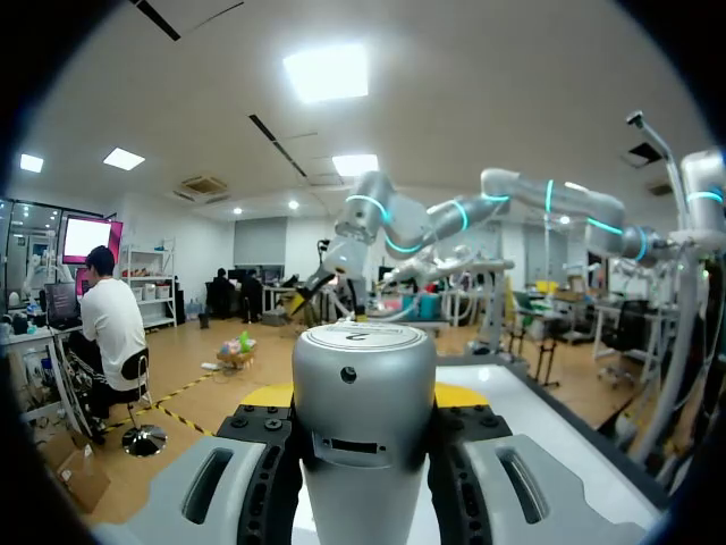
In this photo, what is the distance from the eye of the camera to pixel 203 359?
234.2 centimetres

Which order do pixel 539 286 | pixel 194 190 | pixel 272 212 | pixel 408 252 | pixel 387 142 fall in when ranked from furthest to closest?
pixel 272 212, pixel 539 286, pixel 194 190, pixel 387 142, pixel 408 252

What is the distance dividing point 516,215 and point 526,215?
0.264 metres

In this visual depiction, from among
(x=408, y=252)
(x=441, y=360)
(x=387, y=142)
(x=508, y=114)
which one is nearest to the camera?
(x=408, y=252)

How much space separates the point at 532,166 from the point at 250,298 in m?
5.729

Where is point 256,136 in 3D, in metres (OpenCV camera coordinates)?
(-1.284, -1.658, 2.181)

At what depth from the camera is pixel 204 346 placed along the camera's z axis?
277.7cm

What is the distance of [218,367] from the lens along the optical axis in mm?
2210

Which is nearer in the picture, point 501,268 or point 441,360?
point 441,360

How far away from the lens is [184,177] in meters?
2.723

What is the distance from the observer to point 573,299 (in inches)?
114.64

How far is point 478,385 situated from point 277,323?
447.2 cm

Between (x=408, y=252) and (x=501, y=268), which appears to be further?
(x=501, y=268)

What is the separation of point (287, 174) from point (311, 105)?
172.1 centimetres

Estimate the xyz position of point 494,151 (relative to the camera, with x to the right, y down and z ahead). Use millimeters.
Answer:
(1581, -1637, 2417)

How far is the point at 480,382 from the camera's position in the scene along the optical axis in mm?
574

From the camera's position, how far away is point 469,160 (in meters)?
2.797

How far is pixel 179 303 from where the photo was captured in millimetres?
3772

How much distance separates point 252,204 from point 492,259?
4.468 metres

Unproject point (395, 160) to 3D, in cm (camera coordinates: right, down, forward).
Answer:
(36.8, -166.9, 302.5)

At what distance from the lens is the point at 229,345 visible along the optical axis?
2.219 m

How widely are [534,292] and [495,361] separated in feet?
14.623

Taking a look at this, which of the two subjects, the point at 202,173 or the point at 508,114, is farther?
the point at 202,173
